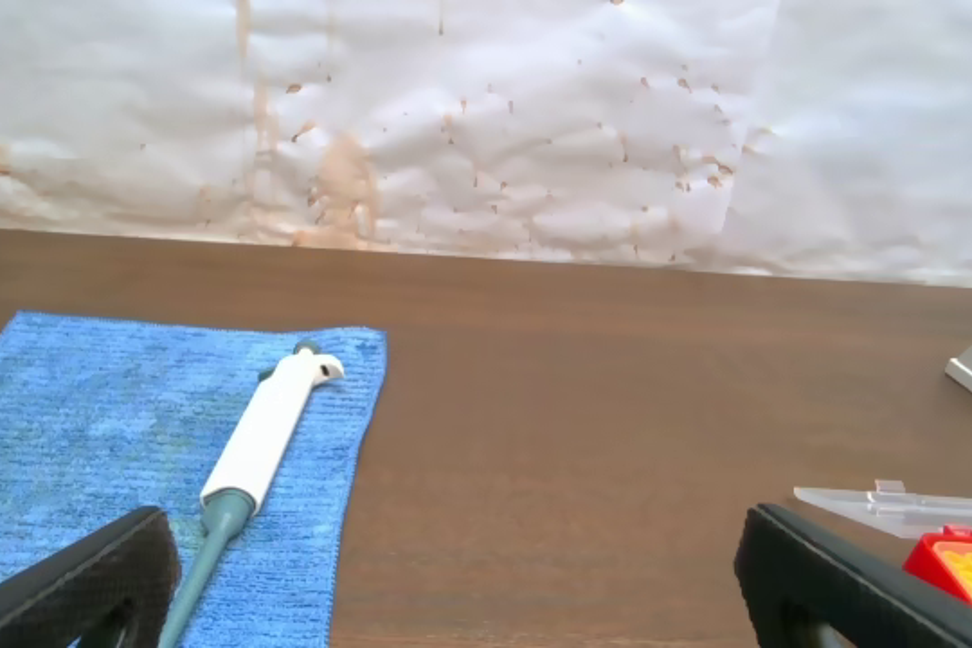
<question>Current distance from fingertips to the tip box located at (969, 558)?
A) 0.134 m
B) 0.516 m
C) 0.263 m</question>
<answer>C)</answer>
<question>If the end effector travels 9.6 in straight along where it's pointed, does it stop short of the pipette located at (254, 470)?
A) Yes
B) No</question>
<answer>B)</answer>
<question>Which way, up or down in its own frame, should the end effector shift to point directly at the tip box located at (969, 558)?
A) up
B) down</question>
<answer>B)</answer>
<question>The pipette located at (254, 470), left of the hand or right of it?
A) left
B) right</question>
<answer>A)</answer>
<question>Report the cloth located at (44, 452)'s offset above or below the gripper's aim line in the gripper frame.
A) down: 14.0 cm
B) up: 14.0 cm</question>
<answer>A)</answer>
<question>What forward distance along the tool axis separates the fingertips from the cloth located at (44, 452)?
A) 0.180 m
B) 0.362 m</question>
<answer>A)</answer>
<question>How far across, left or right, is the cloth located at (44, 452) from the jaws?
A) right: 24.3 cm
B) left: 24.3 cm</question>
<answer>B)</answer>
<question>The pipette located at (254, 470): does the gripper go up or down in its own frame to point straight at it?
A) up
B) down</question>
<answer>B)</answer>
